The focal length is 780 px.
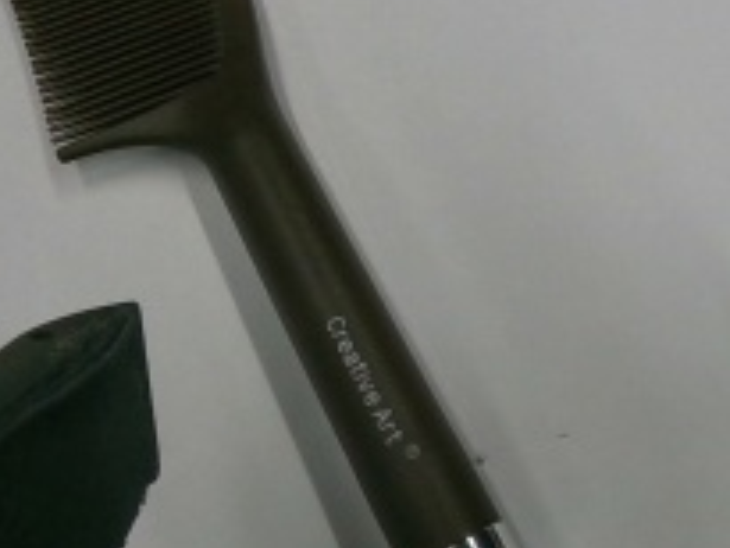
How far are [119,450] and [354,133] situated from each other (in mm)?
110

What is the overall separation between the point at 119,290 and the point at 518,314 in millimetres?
82

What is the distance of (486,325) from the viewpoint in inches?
6.32

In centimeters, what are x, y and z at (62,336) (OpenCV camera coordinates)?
(-3.1, 0.7, 8.4)

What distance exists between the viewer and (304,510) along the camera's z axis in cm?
14.6

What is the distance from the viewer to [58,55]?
180mm

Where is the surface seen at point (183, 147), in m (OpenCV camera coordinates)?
(-0.039, -0.028, 0.176)

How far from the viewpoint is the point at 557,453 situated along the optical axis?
150mm

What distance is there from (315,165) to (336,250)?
3.3cm

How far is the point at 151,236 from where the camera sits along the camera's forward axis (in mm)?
168

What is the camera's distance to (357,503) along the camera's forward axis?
0.146m

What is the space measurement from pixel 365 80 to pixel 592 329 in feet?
0.258

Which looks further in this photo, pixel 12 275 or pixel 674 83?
pixel 674 83

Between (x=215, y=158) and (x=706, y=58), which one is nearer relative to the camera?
(x=215, y=158)

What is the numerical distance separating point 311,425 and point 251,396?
1.3cm

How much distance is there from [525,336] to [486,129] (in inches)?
2.01

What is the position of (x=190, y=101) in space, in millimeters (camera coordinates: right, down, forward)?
(-36, -36, 168)

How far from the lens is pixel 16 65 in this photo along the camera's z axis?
184 millimetres

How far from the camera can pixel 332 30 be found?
190 mm

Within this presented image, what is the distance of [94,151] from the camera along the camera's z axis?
17.1 centimetres

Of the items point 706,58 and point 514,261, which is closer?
point 514,261
